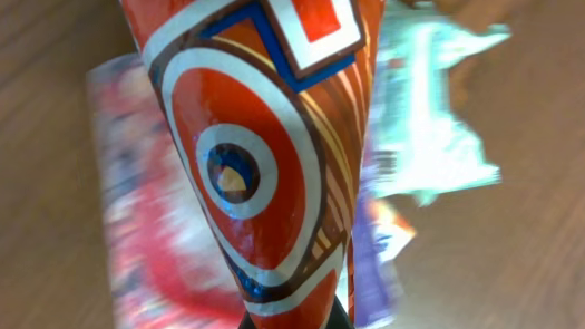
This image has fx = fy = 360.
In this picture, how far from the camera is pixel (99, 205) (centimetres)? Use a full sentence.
The camera is separated from pixel (99, 205) by 20.3 centimetres.
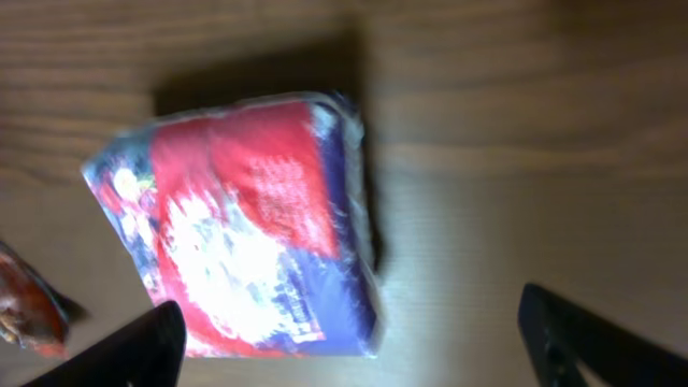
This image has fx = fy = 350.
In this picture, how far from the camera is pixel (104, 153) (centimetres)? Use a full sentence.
The camera is separated from pixel (104, 153) by 16.4 centimetres.
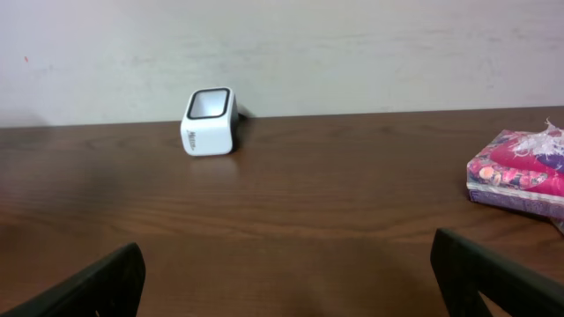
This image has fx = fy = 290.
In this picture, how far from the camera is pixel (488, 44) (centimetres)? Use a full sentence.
The camera is separated from pixel (488, 44) by 50.0 centimetres.
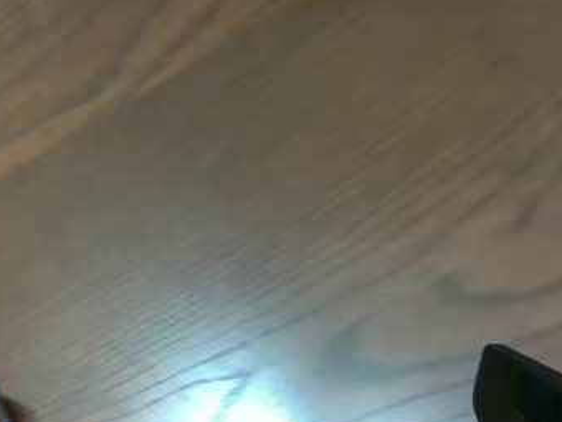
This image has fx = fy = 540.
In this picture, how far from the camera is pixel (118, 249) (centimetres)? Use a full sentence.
The camera is separated from pixel (118, 249) by 31.7 centimetres.
